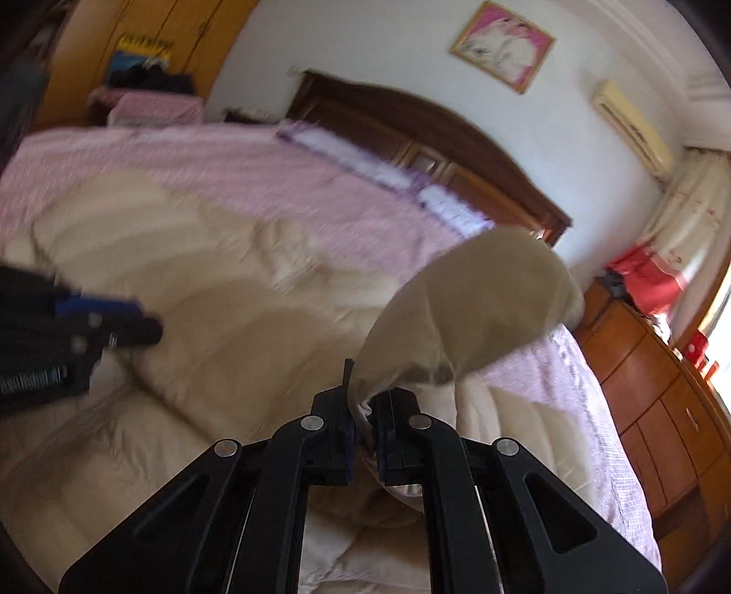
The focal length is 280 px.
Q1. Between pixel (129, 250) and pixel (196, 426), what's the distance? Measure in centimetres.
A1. roughly 16.3 cm

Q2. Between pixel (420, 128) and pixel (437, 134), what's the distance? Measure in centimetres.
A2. roughly 12.0 cm

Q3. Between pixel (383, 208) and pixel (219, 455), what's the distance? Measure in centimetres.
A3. roughly 84.9 cm

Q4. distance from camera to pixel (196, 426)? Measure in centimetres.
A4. roughly 10.6 cm

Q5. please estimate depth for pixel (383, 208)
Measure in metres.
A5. roughly 0.838 m

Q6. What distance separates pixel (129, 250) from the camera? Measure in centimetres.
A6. roughly 17.0 cm

